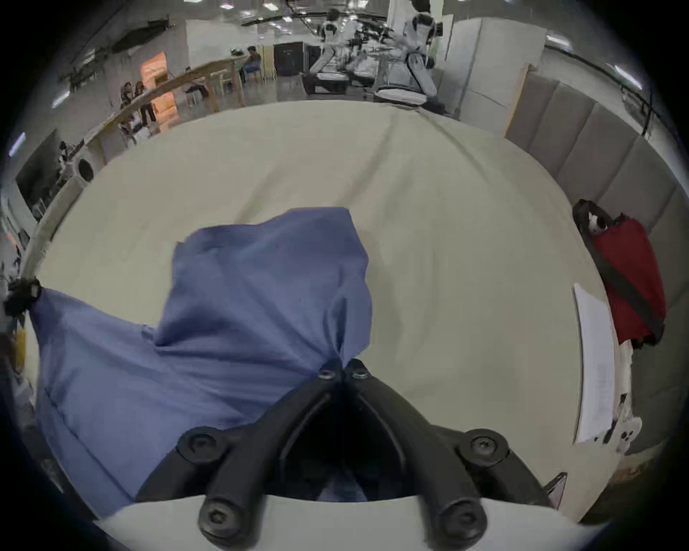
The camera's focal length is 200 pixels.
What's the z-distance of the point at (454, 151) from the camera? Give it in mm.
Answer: 314 mm
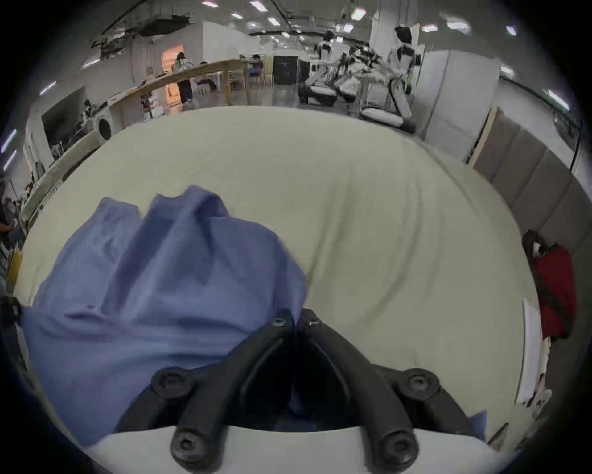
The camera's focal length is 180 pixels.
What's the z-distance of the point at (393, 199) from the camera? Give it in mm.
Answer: 224 mm
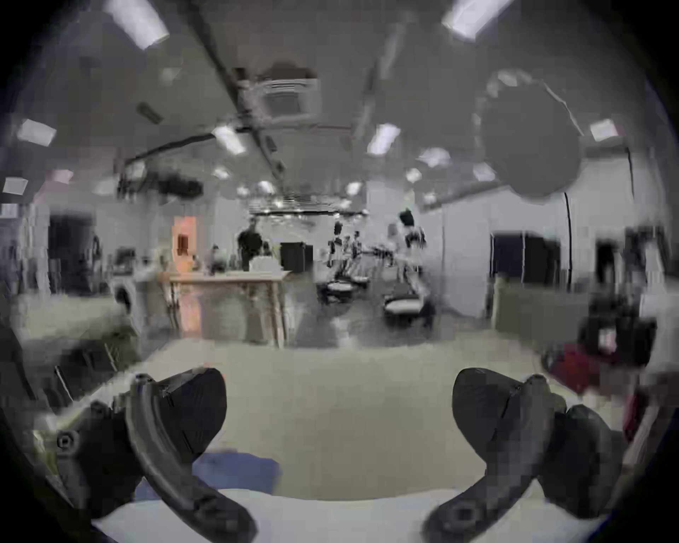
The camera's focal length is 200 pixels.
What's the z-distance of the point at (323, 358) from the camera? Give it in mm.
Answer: 899 mm
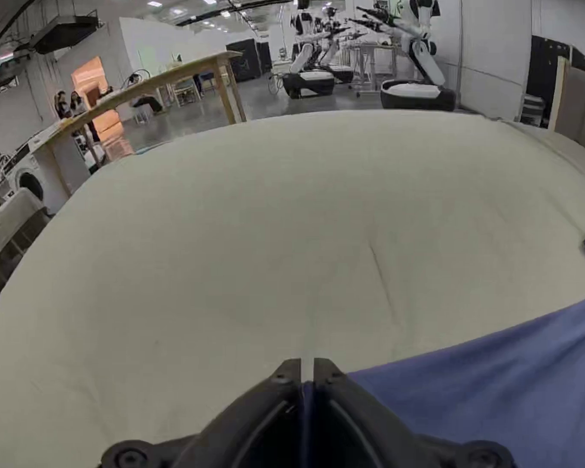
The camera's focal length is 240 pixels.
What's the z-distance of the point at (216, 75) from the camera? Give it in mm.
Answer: 1234 mm
